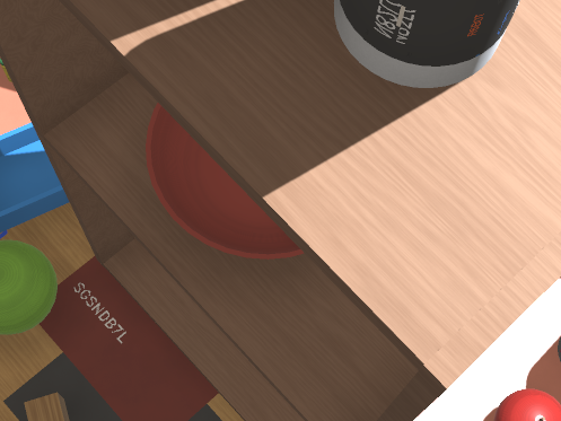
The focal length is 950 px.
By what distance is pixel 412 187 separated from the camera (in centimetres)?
31.0

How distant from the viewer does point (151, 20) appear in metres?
0.329

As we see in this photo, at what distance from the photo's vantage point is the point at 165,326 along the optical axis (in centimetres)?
82.0

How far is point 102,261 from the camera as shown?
2.730 feet

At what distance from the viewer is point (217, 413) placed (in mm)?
805

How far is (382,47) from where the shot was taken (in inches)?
12.14

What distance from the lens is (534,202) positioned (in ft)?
1.016

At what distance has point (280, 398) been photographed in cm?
80.1

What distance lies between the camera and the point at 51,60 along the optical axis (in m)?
0.540

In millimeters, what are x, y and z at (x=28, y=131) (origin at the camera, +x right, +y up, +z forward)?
(-225, 71, 865)

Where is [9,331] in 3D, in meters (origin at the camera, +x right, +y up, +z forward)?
(-0.220, -0.098, 0.783)
